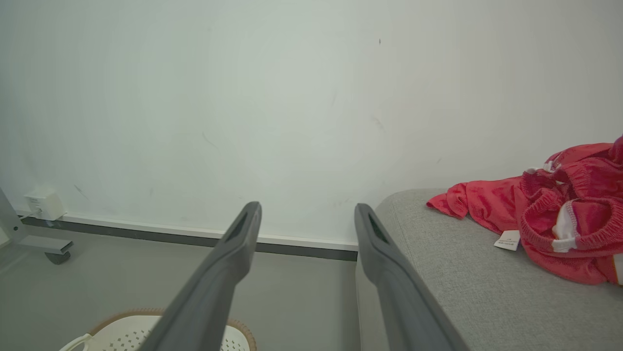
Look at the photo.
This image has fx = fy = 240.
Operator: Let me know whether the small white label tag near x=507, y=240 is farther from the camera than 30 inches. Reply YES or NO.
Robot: NO
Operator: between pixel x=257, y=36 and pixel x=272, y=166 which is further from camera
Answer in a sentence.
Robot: Pixel x=272, y=166 is more distant.
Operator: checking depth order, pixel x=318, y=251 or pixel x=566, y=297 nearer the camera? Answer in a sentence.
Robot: Pixel x=566, y=297 sits closer.
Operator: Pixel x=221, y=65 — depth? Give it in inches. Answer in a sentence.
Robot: The depth is 20.6 inches.
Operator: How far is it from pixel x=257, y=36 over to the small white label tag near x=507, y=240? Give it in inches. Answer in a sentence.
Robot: That's roughly 22.3 inches.
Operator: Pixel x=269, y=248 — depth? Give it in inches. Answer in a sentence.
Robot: It's about 30.2 inches away.
